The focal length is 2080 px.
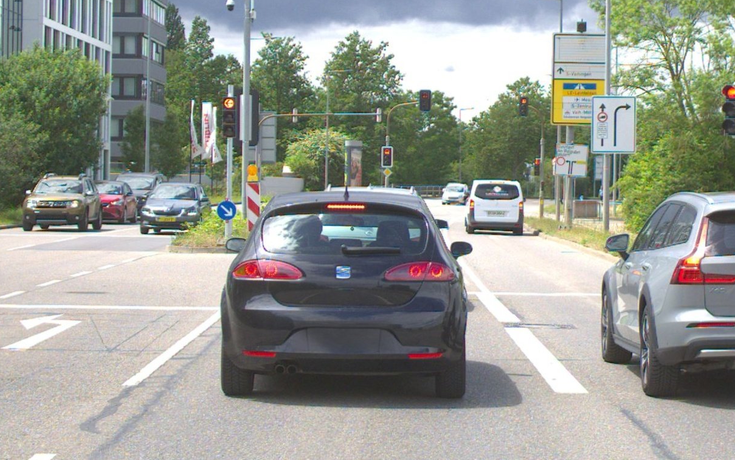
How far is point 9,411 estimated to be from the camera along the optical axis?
13721 millimetres

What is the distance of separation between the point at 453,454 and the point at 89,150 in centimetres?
6227

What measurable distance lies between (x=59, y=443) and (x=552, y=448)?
289 centimetres

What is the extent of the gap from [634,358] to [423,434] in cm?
512

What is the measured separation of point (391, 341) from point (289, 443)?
1.72 metres

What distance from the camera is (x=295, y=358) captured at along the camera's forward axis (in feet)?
45.5

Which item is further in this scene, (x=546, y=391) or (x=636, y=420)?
(x=546, y=391)

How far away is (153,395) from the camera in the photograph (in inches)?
588

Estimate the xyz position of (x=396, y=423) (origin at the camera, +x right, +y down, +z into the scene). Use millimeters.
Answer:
(186, 1241, 13423)

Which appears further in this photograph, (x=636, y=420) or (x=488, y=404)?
(x=488, y=404)

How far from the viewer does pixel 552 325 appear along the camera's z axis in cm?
2282

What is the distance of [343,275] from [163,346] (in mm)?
5245

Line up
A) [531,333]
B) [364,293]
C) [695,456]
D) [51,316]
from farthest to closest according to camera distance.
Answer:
[51,316] → [531,333] → [364,293] → [695,456]

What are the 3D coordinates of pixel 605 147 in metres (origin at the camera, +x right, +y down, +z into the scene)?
(7.41, -2.54, 64.61)

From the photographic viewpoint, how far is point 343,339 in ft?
45.8

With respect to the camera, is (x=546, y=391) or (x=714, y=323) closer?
(x=714, y=323)

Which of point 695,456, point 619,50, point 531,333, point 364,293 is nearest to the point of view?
point 695,456

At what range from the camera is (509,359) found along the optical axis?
18.3m

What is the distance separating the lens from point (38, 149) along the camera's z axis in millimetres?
66550

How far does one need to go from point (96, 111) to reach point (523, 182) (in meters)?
15.3

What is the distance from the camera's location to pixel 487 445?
12.3 m

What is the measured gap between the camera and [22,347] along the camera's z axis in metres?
18.5

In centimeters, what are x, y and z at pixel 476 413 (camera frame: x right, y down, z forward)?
(73, 123, 1401)
